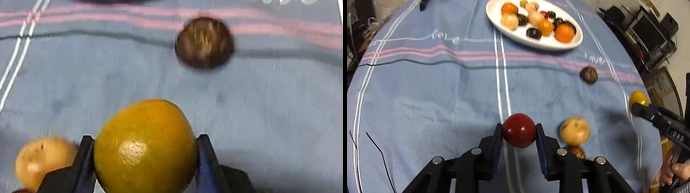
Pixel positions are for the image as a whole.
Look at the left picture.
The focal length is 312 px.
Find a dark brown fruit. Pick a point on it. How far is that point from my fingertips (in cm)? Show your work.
Where the fingertips would meet: pixel (150, 151), depth ~ 12.9 cm
Dark brown fruit: pixel (203, 43), depth ~ 22.0 cm
Ahead = object depth - fingertip depth = 22.0 - 12.9 = 9.1 cm
Right of the fingertips ~ 3.9 cm
Down from the fingertips ~ -5.3 cm
Total distance = sqrt(ahead**2 + right**2 + down**2) = sqrt(9.1**2 + 3.9**2 + (-5.3)**2) = 11.2 cm
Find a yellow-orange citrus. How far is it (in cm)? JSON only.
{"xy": [145, 154], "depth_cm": 10.0}
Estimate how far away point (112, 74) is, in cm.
25.2
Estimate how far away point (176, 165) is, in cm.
10.1
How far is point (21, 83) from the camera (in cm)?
28.0
